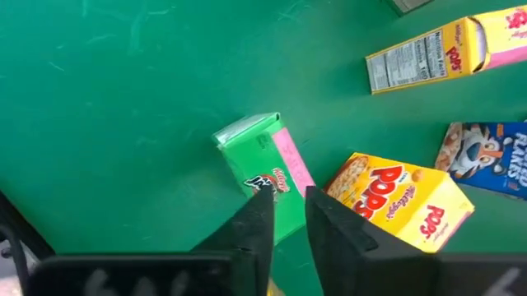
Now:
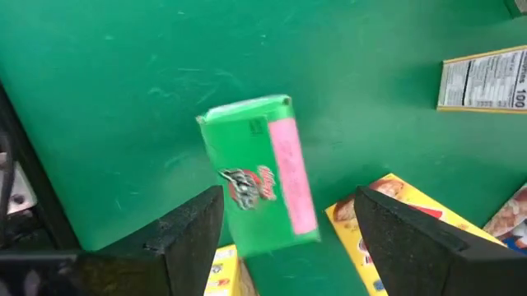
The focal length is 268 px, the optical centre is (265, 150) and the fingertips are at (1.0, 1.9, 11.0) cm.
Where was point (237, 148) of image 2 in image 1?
[253, 160]
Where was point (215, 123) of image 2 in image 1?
[231, 146]
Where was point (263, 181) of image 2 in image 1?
[277, 179]
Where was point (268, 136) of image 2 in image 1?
[273, 145]
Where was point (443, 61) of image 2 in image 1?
[365, 57]
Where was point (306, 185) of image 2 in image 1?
[308, 172]
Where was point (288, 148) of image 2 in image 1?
[288, 149]
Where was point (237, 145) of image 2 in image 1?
[253, 158]
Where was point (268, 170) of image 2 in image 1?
[279, 169]
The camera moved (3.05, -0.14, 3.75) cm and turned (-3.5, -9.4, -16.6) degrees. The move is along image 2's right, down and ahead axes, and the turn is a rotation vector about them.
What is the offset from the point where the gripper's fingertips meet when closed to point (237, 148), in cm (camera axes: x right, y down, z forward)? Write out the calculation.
Same point in image 1: (253, 160)
Lens distortion: small
Without the rotation = (253, 160) rotated by (3.5, 9.4, 16.6) degrees = (297, 146)
Shift in x = 297 - 237 = 60 px
Pixels from centre = 297 - 265 = 32 px
Depth = (focal length × move right - pixels from centre × move ahead) / shift = (268 × 3.05 - 32 × 3.75) / 60 = (817.4 - 120) / 60 = 697.4 / 60 = 11.6 cm
Right of the camera = (x - centre x) × depth / focal length = (237 - 265) × 11.6 / 268 = -1.2 cm
Down from the camera = (y - centre y) × depth / focal length = (148 - 150) × 11.6 / 268 = -0.1 cm
From the fingertips = (right, down, depth) - fingertips = (-1.2, -0.1, 11.6) - (1.0, 1.9, 11.0) = (-2.2, -2.0, 0.6) cm
Would closing now pinch that exact spot? maybe
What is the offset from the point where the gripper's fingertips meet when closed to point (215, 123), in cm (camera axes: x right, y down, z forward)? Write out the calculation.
Same point in image 1: (231, 146)
Lens distortion: small
Without the rotation = (231, 146) rotated by (3.5, 9.4, 16.6) degrees = (279, 127)
Shift in x = 279 - 215 = 64 px
Pixels from centre = 279 - 265 = 14 px
Depth = (focal length × move right - pixels from centre × move ahead) / shift = (268 × 3.05 - 14 × 3.75) / 64 = (817.4 - 52.5) / 64 = 764.9 / 64 = 12.0 cm
Right of the camera = (x - centre x) × depth / focal length = (215 - 265) × 12.0 / 268 = -2.2 cm
Down from the camera = (y - centre y) × depth / focal length = (123 - 150) × 12.0 / 268 = -1.2 cm
From the fingertips = (right, down, depth) - fingertips = (-2.2, -1.2, 12.0) - (1.0, 1.9, 11.0) = (-3.2, -3.1, 1.0) cm
Would closing now pinch that exact spot? no
